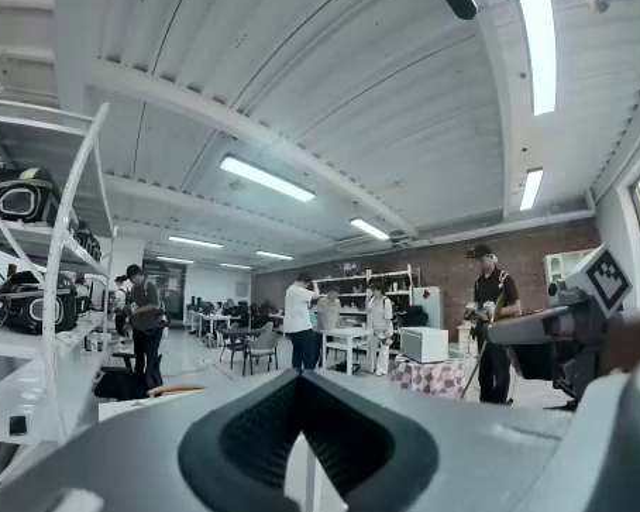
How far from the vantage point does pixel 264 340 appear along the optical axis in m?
2.96

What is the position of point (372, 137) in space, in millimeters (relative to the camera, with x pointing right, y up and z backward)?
(570, 1237, -2072)

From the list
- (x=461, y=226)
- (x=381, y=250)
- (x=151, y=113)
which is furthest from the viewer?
(x=381, y=250)

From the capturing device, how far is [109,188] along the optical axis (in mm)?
2146

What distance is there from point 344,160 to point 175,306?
547.5 cm

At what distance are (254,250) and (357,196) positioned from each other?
3472 millimetres

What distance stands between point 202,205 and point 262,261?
9.490 ft

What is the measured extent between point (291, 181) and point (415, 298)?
3297 millimetres

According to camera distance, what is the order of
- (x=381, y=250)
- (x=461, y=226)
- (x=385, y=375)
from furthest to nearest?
1. (x=381, y=250)
2. (x=461, y=226)
3. (x=385, y=375)

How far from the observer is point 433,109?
1.65 meters

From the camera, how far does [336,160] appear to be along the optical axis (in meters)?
2.46

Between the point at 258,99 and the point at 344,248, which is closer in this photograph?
the point at 258,99

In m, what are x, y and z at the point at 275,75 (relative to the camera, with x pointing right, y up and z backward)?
(-0.307, 1.407, -1.349)

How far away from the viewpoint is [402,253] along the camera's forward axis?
4954 mm

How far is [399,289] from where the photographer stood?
4.38 meters

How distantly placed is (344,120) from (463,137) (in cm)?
131.3

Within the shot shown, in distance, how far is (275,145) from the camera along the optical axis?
1.93 metres

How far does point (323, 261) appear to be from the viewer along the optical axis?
5.88m

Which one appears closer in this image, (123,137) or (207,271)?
(123,137)

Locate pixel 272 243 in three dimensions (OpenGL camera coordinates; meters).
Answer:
(-1.265, 0.347, -5.611)

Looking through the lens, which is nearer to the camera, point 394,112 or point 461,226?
point 394,112

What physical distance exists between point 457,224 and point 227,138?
456.2 centimetres

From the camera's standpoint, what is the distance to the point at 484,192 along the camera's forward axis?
3.02 metres
